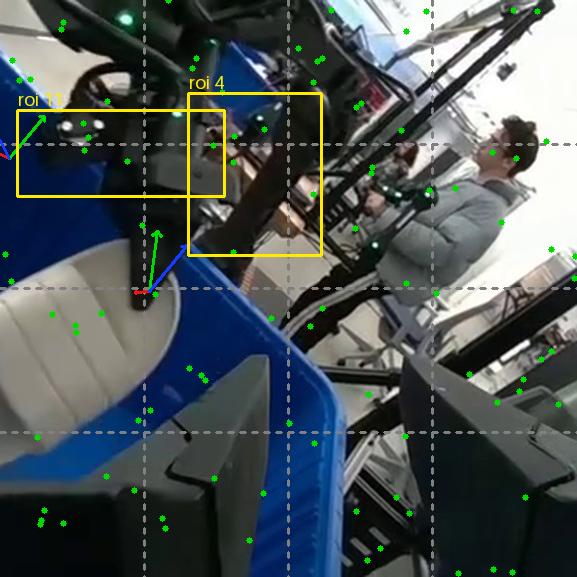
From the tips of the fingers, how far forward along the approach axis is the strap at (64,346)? Roughly 8.1 inches.
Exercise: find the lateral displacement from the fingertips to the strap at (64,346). 6.4 inches left.
